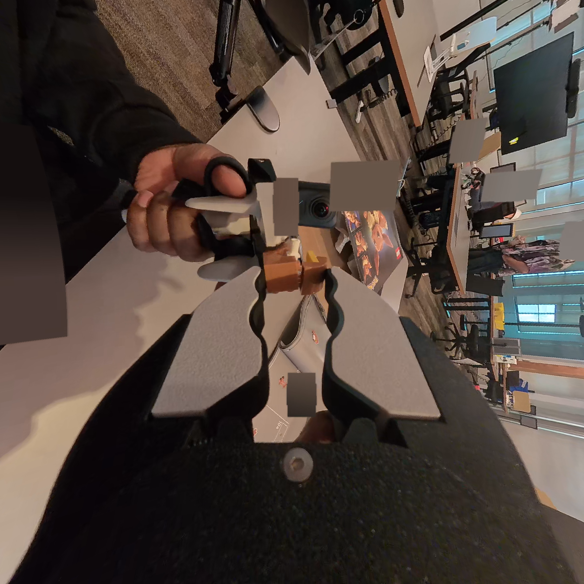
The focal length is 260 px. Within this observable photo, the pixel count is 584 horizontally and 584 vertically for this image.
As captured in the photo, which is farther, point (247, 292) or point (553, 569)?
point (247, 292)

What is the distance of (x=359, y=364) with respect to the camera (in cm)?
7.5

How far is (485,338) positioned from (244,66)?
476.1 centimetres

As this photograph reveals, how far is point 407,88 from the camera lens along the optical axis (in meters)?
1.430

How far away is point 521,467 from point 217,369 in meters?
0.074

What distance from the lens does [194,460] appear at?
0.166 ft

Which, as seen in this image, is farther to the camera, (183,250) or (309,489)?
(183,250)

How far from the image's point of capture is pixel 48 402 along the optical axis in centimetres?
25.0

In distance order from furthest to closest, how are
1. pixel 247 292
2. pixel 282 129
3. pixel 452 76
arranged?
pixel 452 76
pixel 282 129
pixel 247 292

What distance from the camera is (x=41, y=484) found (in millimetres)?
244

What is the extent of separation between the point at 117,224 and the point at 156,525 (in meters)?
0.350

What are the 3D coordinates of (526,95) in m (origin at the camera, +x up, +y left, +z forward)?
(3.395, -4.057, 4.292)

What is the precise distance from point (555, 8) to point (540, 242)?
9.443 ft

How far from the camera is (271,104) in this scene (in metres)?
0.470

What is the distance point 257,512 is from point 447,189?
338.0cm

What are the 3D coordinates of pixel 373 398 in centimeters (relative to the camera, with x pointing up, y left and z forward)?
(-2.8, -2.1, 6.6)

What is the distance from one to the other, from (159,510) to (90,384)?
30.2 centimetres

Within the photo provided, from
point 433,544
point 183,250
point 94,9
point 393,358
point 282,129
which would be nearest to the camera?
point 433,544

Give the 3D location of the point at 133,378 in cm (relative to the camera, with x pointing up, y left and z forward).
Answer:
(-2.4, 4.3, 7.1)

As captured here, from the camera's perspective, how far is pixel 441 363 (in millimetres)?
76

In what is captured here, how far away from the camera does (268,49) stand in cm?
165.6

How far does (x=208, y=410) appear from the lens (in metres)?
0.063

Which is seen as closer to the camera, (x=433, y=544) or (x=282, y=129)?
(x=433, y=544)
